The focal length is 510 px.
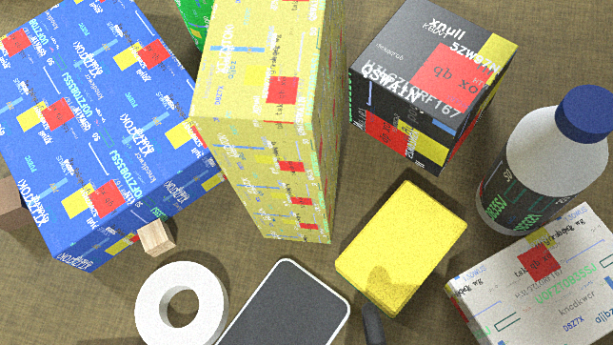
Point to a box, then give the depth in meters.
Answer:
(278,71), 0.235 meters

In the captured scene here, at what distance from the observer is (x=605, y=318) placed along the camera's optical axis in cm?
35.6

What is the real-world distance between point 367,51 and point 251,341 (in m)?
0.235

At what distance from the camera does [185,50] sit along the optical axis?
1.672 feet

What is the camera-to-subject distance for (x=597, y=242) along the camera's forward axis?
14.77 inches

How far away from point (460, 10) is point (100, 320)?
42.8cm

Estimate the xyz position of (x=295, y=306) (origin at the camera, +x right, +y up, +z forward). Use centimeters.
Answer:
(-0.9, -10.3, 40.0)

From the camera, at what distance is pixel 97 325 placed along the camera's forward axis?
41.5 cm

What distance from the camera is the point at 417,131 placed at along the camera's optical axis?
1.291ft

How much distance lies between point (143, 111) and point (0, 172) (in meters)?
0.171

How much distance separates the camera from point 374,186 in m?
0.439

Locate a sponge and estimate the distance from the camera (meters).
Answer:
(399,248), 0.388 meters

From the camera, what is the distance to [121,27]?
0.452 m

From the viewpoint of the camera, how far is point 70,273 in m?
0.433

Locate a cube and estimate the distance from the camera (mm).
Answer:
(5, 205), 426 mm

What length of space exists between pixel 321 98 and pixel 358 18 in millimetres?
274

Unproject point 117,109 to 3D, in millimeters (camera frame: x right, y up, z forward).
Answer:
(-156, 52, 420)
